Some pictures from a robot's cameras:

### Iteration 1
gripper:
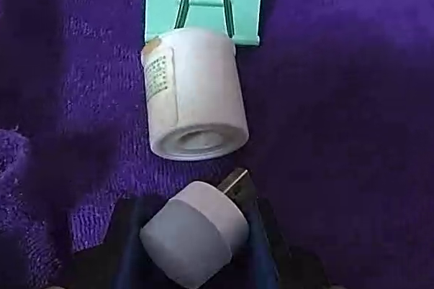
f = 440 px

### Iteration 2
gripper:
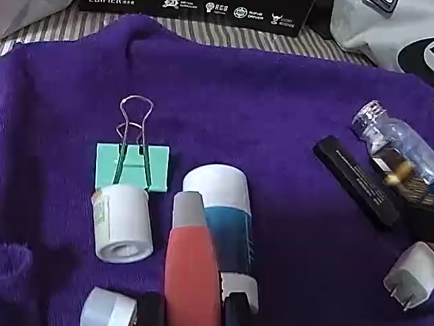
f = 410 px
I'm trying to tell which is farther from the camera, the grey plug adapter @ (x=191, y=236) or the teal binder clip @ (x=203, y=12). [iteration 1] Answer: The teal binder clip
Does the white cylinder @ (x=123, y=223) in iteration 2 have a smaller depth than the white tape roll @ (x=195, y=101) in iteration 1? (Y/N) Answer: N
